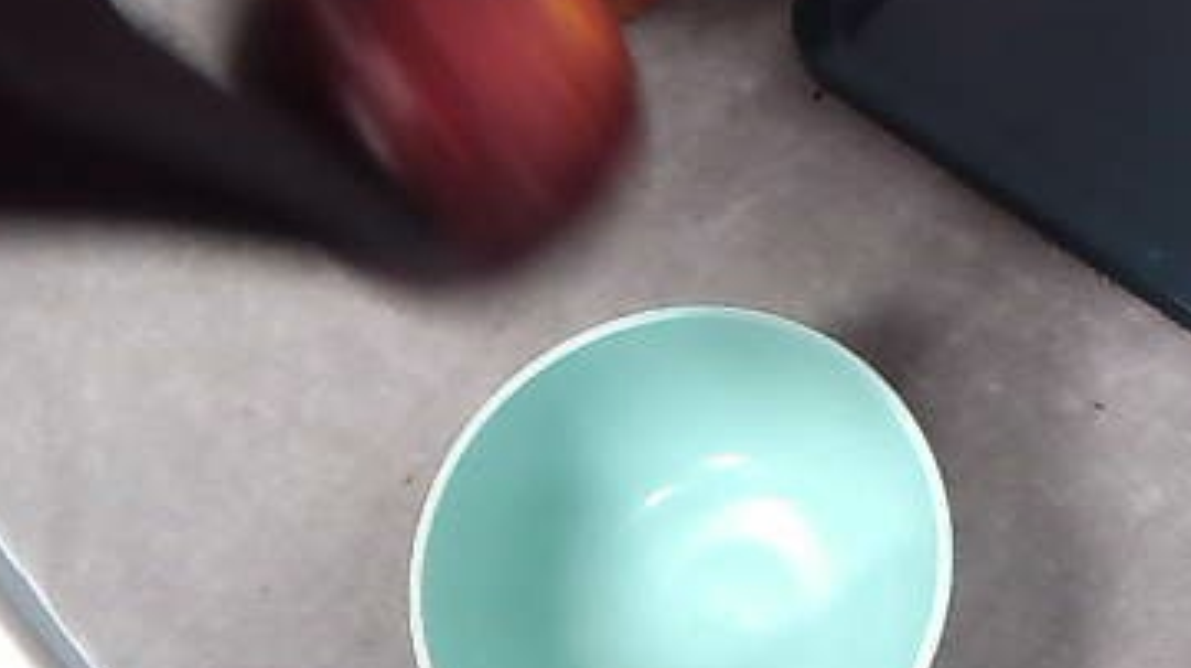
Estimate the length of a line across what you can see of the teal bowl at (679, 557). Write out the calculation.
True size ~ 11.9 cm
Edges: (411, 578), (947, 578)
Size in pixels = 947 - 411 = 536 px
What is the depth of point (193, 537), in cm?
42.7
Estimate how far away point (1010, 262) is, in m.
0.379
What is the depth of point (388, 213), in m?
0.183
